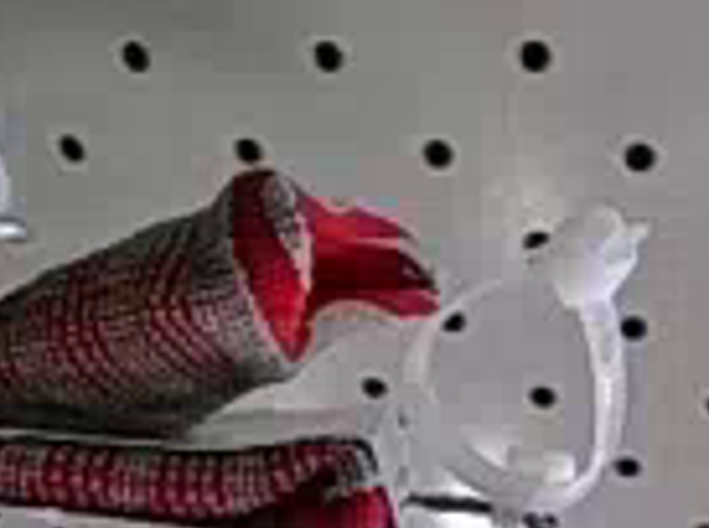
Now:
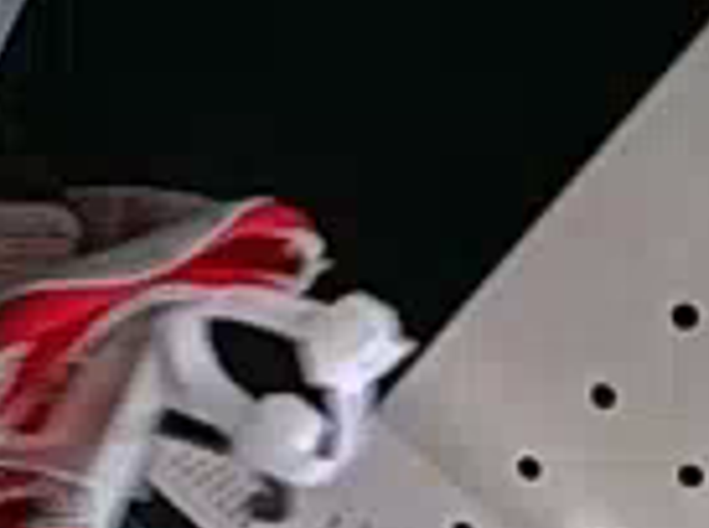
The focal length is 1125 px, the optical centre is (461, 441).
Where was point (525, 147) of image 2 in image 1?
out of view
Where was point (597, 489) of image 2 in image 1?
out of view
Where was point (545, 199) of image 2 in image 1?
out of view
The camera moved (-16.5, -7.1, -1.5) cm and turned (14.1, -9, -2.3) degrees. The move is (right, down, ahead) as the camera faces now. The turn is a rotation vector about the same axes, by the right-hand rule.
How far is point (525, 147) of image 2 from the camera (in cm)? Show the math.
In image 1: out of view, so can't triangulate
Estimated depth: about 29.4 cm
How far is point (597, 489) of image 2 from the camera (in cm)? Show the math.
In image 1: out of view, so can't triangulate
Estimated depth: about 28.7 cm
